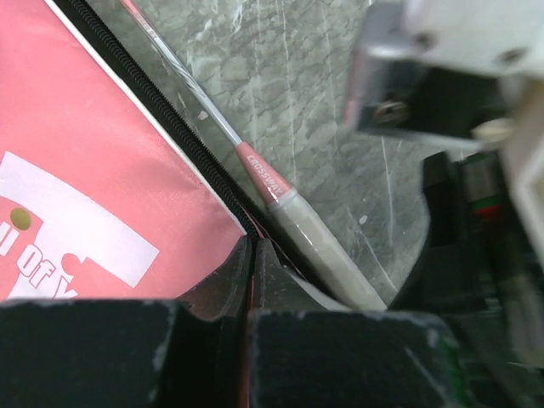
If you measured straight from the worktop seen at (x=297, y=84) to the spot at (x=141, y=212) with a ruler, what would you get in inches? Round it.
About 6 inches.
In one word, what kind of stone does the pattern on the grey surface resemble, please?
Marble
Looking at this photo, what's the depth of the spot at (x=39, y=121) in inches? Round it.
About 8 inches.
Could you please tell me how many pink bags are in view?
There is one pink bag in view.
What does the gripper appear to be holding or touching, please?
The pink bag's zipper edge
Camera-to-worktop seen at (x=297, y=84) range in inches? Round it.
About 10 inches.
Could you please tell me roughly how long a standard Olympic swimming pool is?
A standard Olympic swimming pool is 50 metres long.
